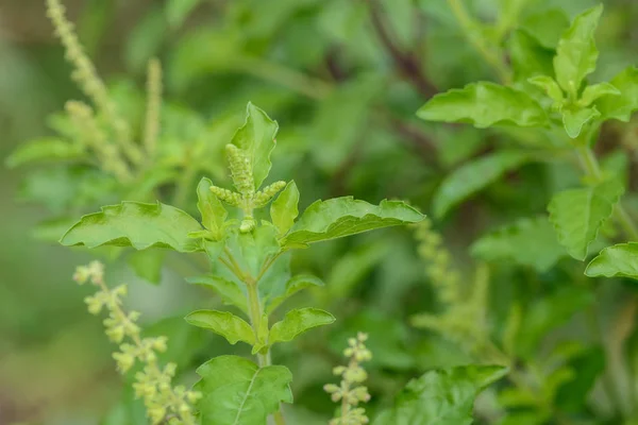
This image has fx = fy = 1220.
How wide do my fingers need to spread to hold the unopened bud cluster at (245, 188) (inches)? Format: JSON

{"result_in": 0.6}

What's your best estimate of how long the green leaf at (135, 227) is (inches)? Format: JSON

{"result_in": 1.2}

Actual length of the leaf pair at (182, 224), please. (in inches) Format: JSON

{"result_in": 3.2}

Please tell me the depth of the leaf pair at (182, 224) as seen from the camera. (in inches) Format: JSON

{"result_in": 11.2}

